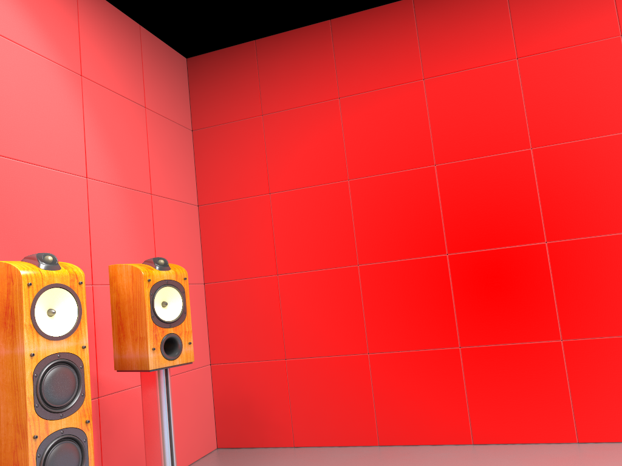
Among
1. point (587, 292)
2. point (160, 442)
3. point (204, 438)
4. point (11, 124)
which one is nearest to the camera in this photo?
point (160, 442)

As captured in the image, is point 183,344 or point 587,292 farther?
point 587,292

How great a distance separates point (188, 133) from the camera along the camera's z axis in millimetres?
3459

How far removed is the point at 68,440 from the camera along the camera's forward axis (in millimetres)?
1521

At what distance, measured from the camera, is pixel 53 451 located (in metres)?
1.47

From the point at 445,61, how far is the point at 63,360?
2.47 metres

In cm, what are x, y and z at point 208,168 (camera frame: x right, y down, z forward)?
(-66, -41, 345)

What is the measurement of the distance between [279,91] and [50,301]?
2153 millimetres

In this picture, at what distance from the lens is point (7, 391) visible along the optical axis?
1.47m

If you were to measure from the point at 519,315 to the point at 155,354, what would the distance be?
1839 mm

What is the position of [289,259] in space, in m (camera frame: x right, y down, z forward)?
(-0.13, 0.16, 3.22)

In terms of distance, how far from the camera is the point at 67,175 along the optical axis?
2.39 m

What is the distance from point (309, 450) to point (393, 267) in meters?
1.13

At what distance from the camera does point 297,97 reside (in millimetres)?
3287

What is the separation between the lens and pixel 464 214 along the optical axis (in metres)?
2.91

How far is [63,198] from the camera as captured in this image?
92.4 inches

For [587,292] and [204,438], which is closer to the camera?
[587,292]

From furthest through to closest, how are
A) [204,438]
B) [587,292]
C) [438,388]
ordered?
[204,438] > [438,388] > [587,292]

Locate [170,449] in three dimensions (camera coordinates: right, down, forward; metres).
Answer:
(-0.52, 0.81, 2.01)

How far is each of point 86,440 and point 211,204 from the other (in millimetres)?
2013

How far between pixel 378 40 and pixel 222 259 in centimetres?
161

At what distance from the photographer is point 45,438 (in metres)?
1.46

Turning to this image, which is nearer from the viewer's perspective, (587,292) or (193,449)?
(587,292)
